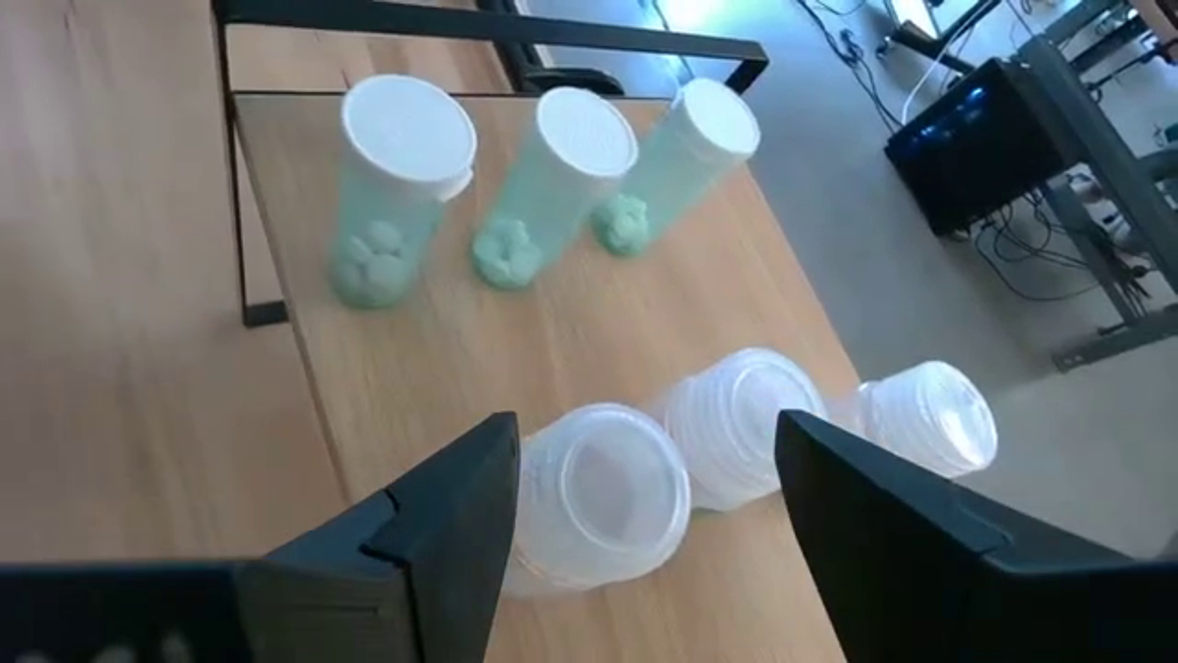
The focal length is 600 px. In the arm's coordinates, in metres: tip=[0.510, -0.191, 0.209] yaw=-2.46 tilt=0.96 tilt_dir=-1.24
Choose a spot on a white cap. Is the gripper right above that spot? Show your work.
White cap: pixel (407, 122)
Spot straight below the gripper: (425, 574)
Gap right in the picture ≈ -0.054 m
Gap up in the picture ≈ 0.054 m
Picture right, in the arm's axes = (cos(yaw), sin(yaw)) = (cos(-2.46), sin(-2.46)) = (-0.777, -0.630)
Picture up, in the arm's axes = (-sin(yaw), cos(yaw)) = (0.630, -0.777)
Move = gap right · picture right + gap up · picture up = -0.054 · (-0.777, -0.630) + 0.054 · (0.630, -0.777) = (0.076, -0.008) m
Goal = tip + move = (0.510, -0.191) + (0.076, -0.008) = (0.586, -0.199) m
Length of the move = √(0.076² + (-0.008)²) = 0.076 m
Lined up (within 0.02 m)? 0.076 ≥ 0.02, so no
